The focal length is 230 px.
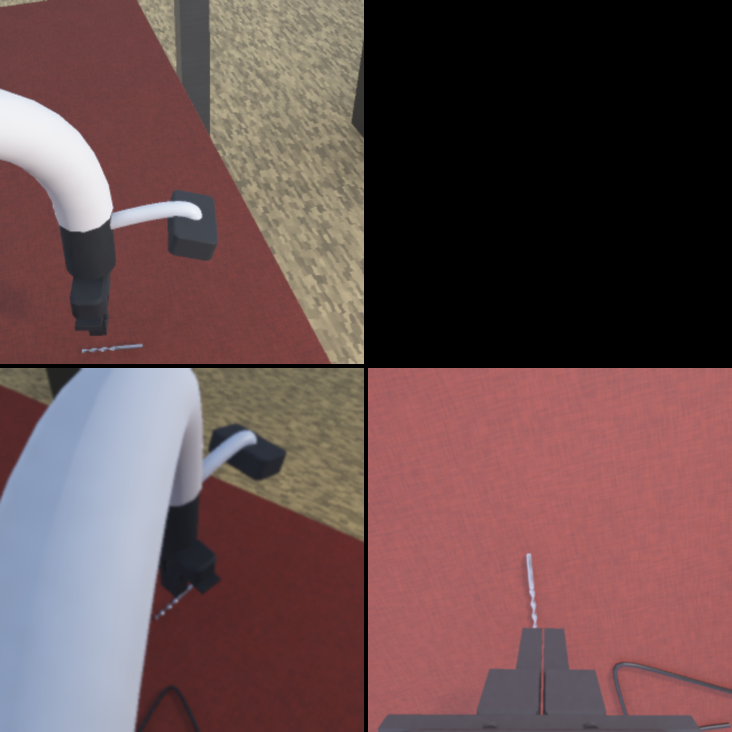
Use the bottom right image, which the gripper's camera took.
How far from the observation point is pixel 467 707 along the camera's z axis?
21.8 cm

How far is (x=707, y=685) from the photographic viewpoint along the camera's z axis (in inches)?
8.51

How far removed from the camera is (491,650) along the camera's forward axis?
0.202 m

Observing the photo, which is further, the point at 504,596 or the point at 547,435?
the point at 504,596

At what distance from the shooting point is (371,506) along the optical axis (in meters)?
0.164

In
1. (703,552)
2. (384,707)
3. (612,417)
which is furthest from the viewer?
(384,707)

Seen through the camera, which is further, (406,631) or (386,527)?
(406,631)

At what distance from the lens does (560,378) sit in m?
0.147

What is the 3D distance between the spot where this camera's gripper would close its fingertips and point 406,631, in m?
0.127

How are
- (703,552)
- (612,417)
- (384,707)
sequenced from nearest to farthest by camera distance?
(612,417), (703,552), (384,707)

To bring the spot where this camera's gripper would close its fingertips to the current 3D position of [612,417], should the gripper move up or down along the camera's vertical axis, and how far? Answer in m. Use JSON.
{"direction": "up", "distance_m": 0.143}

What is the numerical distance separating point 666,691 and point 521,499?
0.736 ft

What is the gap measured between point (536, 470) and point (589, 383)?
0.207 ft

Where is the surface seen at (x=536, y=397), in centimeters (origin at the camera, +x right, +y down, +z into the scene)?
(-0.9, -9.8, 14.9)

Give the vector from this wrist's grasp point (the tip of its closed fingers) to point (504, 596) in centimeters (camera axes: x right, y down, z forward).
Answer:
(-3.3, -1.7, 4.5)

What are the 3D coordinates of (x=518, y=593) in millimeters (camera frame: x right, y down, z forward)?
(-25, 35, 187)

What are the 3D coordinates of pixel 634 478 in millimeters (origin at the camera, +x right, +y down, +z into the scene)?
(61, -51, 165)

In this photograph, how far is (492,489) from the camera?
16.4 centimetres

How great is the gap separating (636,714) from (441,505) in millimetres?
261

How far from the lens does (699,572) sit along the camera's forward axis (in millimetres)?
188

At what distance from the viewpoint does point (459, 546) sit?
6.87 inches

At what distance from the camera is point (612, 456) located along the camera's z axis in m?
0.161

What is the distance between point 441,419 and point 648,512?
0.156 m

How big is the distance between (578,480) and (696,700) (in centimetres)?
23.9

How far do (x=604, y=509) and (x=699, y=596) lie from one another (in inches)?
4.42

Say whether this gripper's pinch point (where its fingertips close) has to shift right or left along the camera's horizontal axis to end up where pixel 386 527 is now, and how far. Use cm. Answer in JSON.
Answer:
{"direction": "left", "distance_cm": 11.5}

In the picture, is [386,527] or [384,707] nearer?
[386,527]
